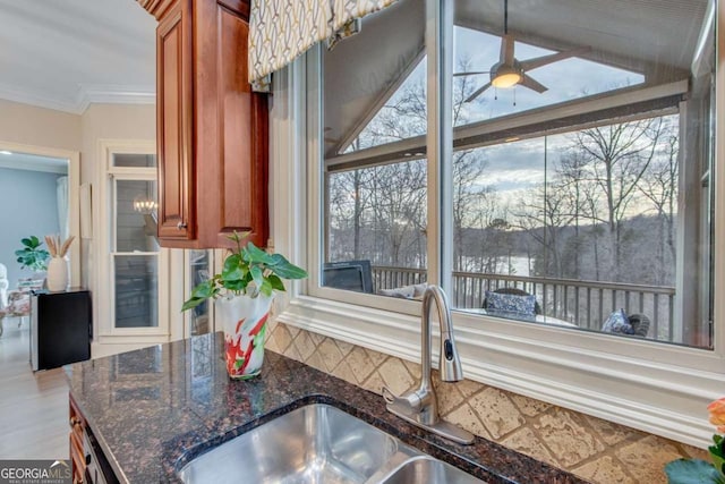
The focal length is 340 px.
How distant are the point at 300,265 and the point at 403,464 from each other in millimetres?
818

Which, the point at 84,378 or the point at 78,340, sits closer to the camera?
the point at 84,378

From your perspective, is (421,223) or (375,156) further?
(375,156)

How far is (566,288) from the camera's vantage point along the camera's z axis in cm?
121

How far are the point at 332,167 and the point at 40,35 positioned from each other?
9.39 feet

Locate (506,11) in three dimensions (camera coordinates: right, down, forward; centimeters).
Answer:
(77, -122, 183)

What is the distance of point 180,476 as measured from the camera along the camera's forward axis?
76cm

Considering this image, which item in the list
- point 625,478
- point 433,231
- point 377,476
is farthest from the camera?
point 433,231

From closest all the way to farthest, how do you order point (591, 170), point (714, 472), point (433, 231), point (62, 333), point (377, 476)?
point (714, 472) → point (377, 476) → point (433, 231) → point (591, 170) → point (62, 333)

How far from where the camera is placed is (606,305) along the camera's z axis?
1.03 meters

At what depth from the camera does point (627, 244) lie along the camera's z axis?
46.8 inches

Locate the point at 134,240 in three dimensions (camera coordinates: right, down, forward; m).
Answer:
(-2.48, -0.01, 3.72)

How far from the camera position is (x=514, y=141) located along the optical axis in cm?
211

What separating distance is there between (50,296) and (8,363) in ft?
3.36

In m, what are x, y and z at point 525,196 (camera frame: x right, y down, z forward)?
(0.90, -0.25, 1.90)

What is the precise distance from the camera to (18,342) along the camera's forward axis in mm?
4457

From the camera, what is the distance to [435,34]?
1023 mm

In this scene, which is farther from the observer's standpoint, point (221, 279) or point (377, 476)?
point (221, 279)

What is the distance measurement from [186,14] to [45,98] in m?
3.60

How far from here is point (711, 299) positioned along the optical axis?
2.14 ft

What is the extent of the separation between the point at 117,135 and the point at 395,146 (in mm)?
3573

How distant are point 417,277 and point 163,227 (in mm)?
1180

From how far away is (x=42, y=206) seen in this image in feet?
22.6
